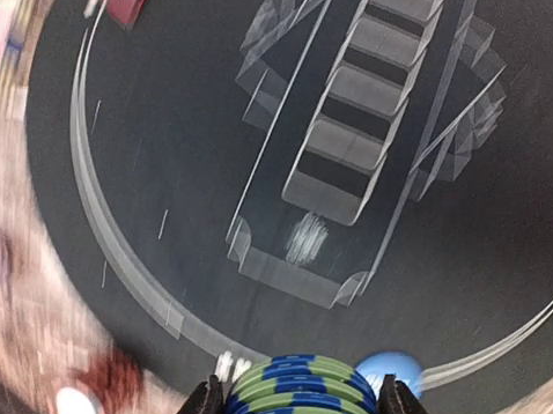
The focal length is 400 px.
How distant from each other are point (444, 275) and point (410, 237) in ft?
0.108

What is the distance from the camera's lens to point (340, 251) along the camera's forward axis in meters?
0.227

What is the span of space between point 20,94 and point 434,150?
0.959 ft

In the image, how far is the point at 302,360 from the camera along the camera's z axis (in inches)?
3.57

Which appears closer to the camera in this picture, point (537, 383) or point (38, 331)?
point (537, 383)

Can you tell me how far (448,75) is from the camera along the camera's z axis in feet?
0.727

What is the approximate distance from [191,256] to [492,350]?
7.92 inches

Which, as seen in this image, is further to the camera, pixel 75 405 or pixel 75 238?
pixel 75 238

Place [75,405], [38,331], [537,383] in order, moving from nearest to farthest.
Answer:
[75,405] < [537,383] < [38,331]

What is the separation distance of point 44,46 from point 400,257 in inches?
11.31

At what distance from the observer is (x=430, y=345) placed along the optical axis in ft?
0.729

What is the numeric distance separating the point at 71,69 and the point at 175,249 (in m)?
0.146

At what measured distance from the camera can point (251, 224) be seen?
0.231 metres

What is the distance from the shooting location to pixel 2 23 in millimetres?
220

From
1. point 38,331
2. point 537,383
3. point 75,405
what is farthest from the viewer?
point 38,331

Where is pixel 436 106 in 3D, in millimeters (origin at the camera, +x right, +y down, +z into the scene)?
(97, -61, 222)

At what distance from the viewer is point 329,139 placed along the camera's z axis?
227 millimetres

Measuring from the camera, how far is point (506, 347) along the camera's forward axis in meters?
0.218

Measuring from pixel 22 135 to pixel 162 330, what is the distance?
171 mm

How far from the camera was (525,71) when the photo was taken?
0.217 metres

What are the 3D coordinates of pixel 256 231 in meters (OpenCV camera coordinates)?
(-0.012, 0.014, 0.231)

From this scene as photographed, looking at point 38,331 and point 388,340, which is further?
point 38,331

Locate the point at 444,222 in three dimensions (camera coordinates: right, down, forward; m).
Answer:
(0.100, 0.010, 0.222)
